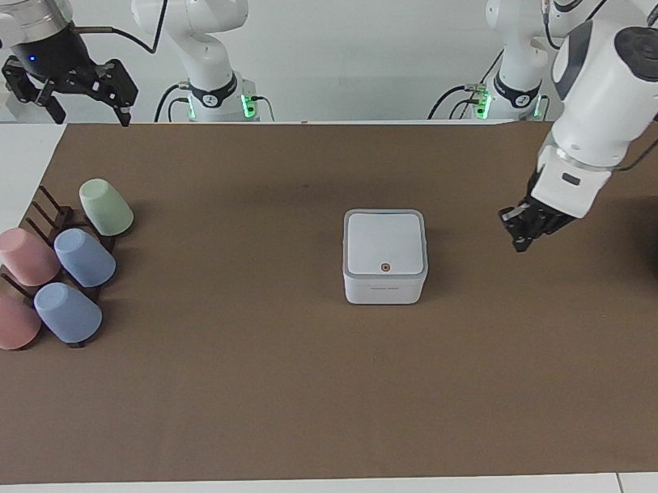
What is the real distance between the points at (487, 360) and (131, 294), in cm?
68.1
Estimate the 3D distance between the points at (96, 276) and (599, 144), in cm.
87.9
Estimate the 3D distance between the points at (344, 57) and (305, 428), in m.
1.40
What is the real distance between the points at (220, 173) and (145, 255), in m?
0.25
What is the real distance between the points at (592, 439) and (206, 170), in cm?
93.7
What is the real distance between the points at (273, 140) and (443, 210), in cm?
44.7
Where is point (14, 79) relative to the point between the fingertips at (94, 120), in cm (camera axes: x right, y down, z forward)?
-5.6, -3.5, -8.2
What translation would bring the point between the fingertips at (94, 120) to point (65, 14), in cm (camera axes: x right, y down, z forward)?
5.3, -8.8, -15.2
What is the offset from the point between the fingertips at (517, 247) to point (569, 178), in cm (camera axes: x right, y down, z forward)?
-0.1, -9.2, -20.5
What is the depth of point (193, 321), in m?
0.93
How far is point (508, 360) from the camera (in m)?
0.90
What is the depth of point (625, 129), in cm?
52.3
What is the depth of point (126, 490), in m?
0.77
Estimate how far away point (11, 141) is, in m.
1.18
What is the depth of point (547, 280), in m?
0.99
